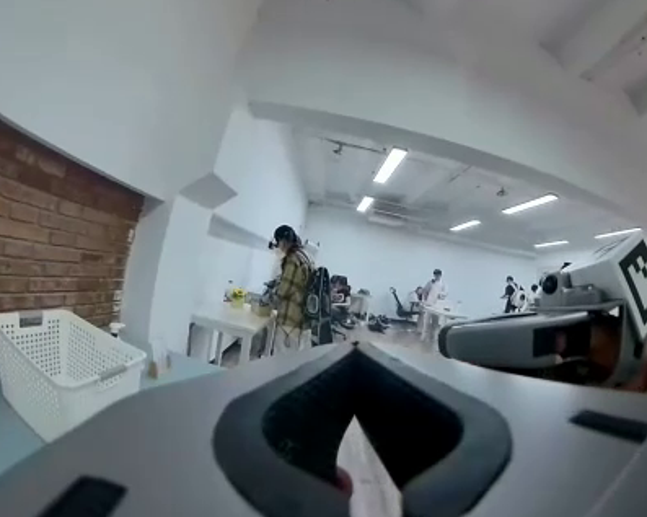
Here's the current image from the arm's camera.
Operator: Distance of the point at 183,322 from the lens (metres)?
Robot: 1.4 meters.
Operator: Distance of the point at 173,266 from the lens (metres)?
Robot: 1.3 meters.
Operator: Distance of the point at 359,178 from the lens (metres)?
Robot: 4.4 meters.
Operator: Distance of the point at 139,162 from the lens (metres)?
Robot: 0.9 meters.
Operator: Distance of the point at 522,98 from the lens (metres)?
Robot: 1.3 meters.
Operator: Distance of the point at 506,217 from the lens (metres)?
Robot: 4.1 meters.
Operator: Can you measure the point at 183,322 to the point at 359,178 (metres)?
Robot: 3.9 meters.
